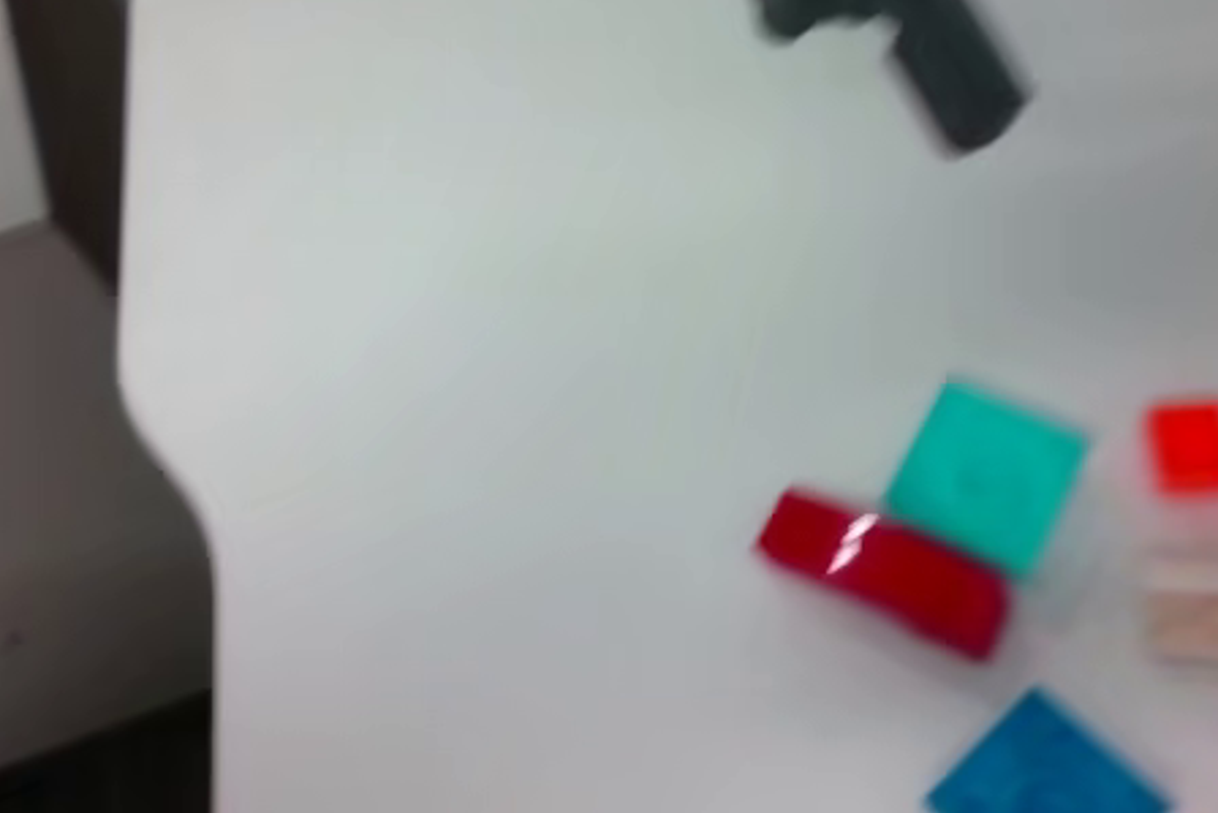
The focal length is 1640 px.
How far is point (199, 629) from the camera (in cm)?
100.5
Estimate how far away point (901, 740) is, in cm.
31.6
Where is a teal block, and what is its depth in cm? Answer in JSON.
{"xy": [988, 471], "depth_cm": 33.1}
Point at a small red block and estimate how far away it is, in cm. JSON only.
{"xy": [849, 550], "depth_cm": 32.7}
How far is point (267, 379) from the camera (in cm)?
38.2
